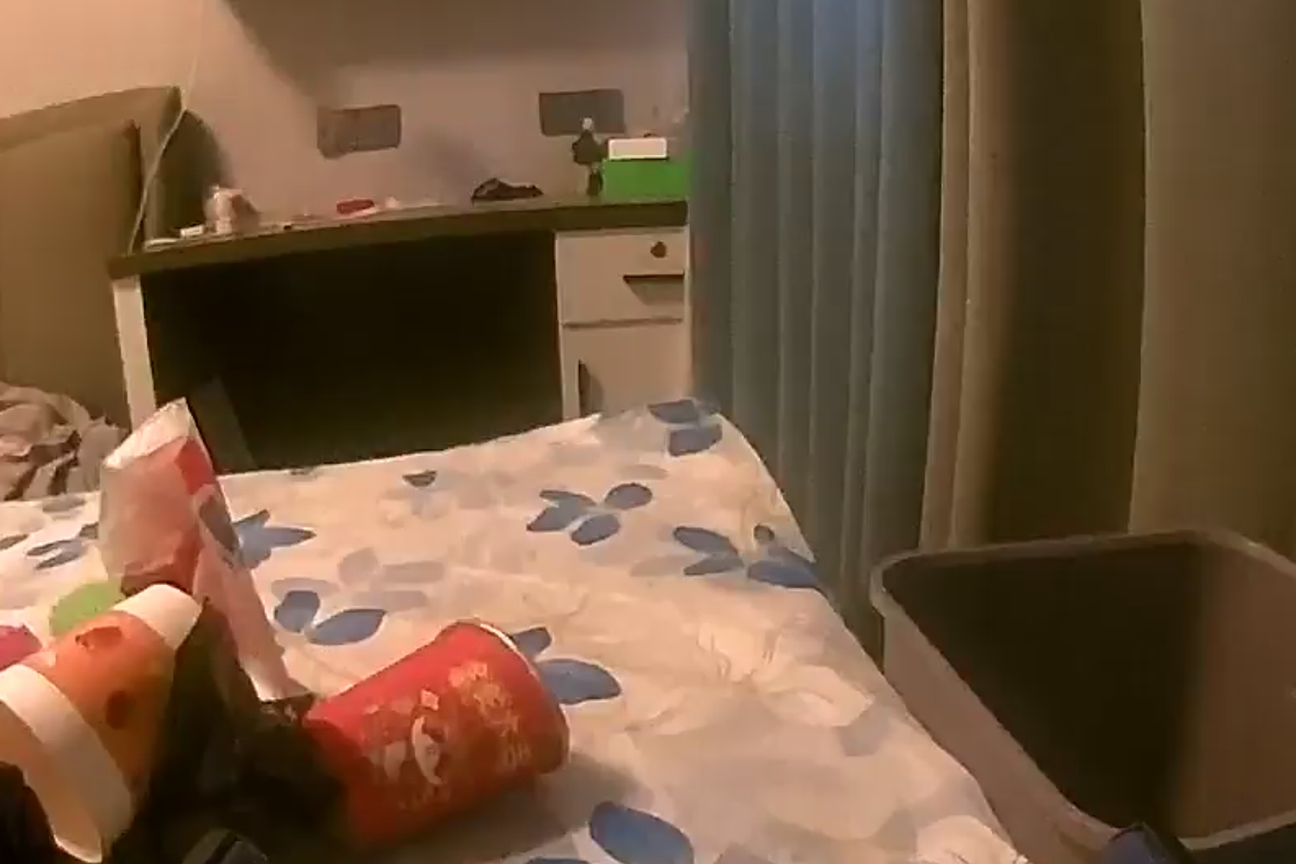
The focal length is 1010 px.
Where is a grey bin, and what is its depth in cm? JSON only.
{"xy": [1187, 685], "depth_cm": 52.4}
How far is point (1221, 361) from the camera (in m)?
0.486
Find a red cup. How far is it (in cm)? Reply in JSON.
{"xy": [460, 722], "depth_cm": 33.7}
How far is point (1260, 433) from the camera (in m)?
0.481
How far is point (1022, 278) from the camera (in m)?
0.560
